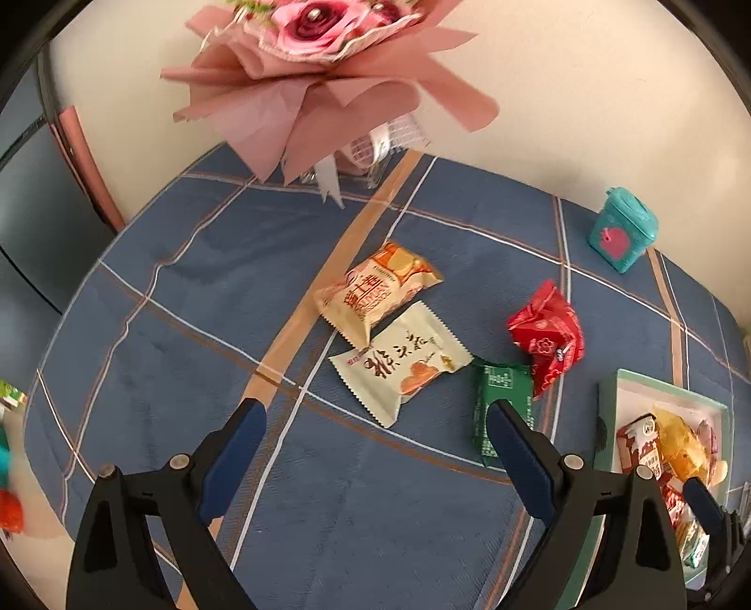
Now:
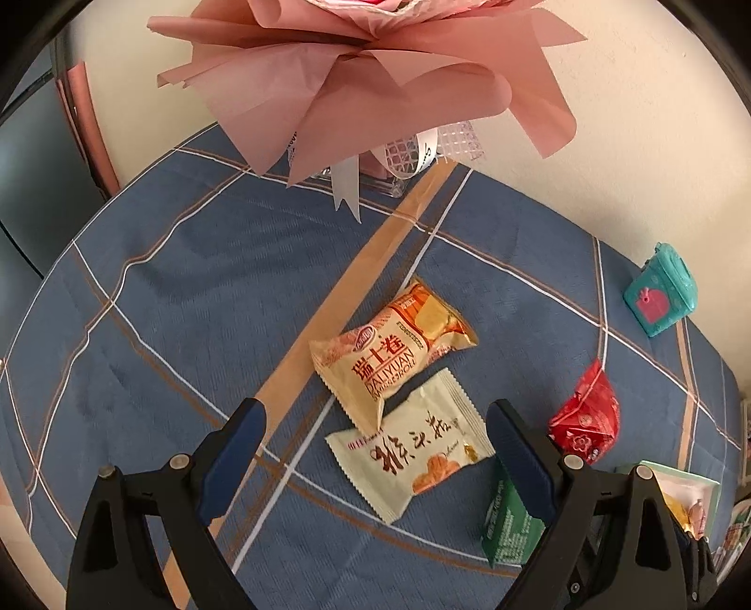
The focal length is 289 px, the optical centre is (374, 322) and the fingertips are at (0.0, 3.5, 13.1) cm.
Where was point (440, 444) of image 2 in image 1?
[419, 354]
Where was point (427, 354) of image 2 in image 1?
[402, 289]
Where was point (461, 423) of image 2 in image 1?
[437, 341]
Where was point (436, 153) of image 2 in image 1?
[390, 145]
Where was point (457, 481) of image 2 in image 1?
[440, 386]
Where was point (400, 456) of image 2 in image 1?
[387, 364]
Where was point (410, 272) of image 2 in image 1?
[386, 238]
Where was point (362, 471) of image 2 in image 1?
[360, 382]
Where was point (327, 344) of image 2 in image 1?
[325, 289]
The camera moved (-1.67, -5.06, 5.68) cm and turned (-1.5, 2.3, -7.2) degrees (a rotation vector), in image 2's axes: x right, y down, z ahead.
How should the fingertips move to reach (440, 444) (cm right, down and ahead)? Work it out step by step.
In image 1: (419, 354)
Lens distortion: too large to triangulate
Depth by eye ≈ 15.7 cm
Right of the camera ≈ 3.9 cm
Down from the camera ≈ 7.2 cm
From the fingertips = (right, down, depth) − fingertips = (3.9, 7.2, 15.7) − (0.0, 3.5, 13.1) = (3.9, 3.7, 2.6) cm
Between the fingers? no
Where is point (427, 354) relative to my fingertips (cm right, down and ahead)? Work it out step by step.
In image 1: (402, 289)
Lens distortion: small
With the camera's turn undone = (402, 289) rotated by (1.5, -2.3, 7.2) degrees = (395, 285)
Parallax in y = 285 − 354 = -69 px
Pixels from centre = 285 − 322 = -37 px
Depth = (focal length × move down − pixels from centre × move ahead) / parallax = (289 × (-5.06) − (-37) × 5.68) / (-69) = (-1462.34 − (-210.16)) / (-69) = -1252.18 / (-69) = 18.1 cm
Right of the camera = (x − centre x) × depth / focal length = (427 − 374) × 18.1 / 289 = 3.3 cm
Down from the camera = (y − centre y) × depth / focal length = (354 − 322) × 18.1 / 289 = 2.0 cm
From the fingertips = (right, down, depth) − fingertips = (3.3, 2.0, 18.1) − (0.0, 3.5, 13.1) = (3.3, -1.5, 5.0) cm
Between the fingers? no
